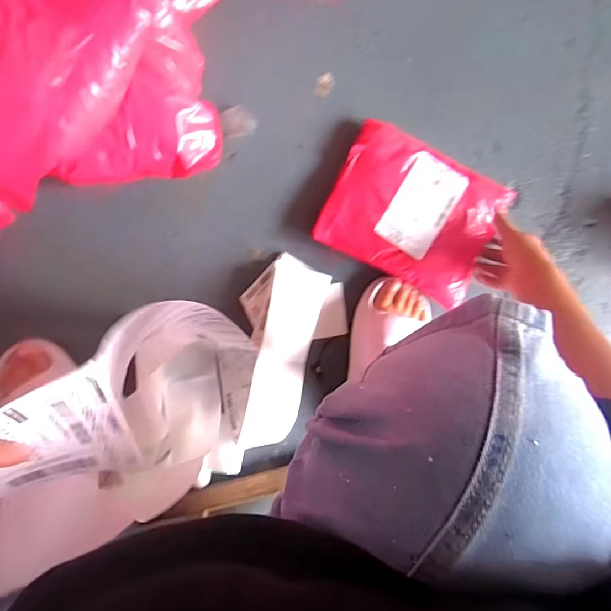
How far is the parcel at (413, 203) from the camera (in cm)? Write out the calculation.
Endpoints: (342, 166), (488, 243)
Actual size ≈ 22.7 cm
Apparent size = √((488 - 342)² + (243 - 166)²) = 165 px
Focal length ≈ 410 px
Distance from the camera = focal length · actual size / apparent size = 410 · 22.7 / 165 = 56.4 cm
